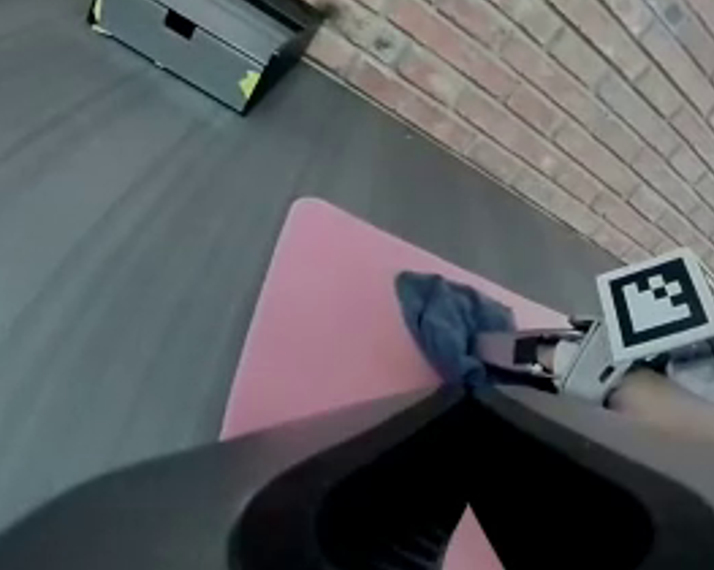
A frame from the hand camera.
Q1. Which has the larger depth value, pixel (530, 58) or pixel (164, 101)?
(A) pixel (164, 101) (B) pixel (530, 58)
A1. B

Q2. How far off is pixel (354, 253) from whoever took this picture?
(A) 29.3 in (B) 7.1 in (C) 14.4 in
A2. C

Q3. If I drew a straight line from pixel (354, 253) to the cloth at (449, 318), how long would it be?
(A) 9.1 in (B) 13.9 in (C) 6.0 in (D) 3.9 in
A3. D

Q4. Find the distance between pixel (177, 61) and pixel (272, 408).
(A) 13.4 in (B) 9.3 in
A4. A

